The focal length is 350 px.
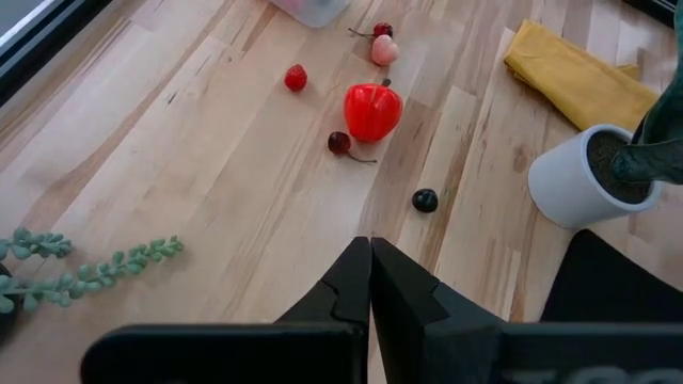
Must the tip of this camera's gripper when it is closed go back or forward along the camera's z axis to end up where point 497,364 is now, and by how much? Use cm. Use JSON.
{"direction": "back", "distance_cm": 7.3}

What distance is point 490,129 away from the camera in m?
0.412

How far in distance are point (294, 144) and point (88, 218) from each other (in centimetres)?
18.5

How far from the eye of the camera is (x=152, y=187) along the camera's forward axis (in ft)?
0.976

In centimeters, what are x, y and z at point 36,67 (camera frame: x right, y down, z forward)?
(-27.3, -11.3, 30.5)

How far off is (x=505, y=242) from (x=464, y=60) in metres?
0.237

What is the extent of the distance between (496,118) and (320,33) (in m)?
0.234

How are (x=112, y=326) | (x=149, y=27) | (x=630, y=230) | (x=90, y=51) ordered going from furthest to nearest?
(x=630, y=230) > (x=149, y=27) > (x=90, y=51) > (x=112, y=326)

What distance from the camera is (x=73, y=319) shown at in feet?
0.829

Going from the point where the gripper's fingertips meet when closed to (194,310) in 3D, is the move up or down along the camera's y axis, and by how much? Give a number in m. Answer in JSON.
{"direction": "down", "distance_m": 0.074}

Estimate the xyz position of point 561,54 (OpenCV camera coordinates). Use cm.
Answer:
(29.9, -19.2, 46.9)

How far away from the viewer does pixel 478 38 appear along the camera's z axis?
46.1 cm

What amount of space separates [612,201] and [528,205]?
0.263ft

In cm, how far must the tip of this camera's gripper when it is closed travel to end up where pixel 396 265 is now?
2.6

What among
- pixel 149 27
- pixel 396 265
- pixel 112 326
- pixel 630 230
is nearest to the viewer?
pixel 396 265

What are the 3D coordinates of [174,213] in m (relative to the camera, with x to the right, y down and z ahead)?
(-0.145, 0.016, 0.295)

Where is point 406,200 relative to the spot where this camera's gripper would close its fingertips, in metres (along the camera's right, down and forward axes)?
(0.054, -0.014, 0.244)

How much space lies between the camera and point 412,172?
1.203 feet

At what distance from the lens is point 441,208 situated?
361mm

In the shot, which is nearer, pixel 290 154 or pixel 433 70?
pixel 290 154

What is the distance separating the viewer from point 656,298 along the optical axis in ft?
1.200

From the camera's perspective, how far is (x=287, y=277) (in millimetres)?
301

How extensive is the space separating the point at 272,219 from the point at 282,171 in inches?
1.90

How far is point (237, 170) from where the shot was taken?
321mm

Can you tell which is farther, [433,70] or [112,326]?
[433,70]

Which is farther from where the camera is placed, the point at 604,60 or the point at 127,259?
the point at 604,60

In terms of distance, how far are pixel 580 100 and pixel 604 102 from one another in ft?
0.144
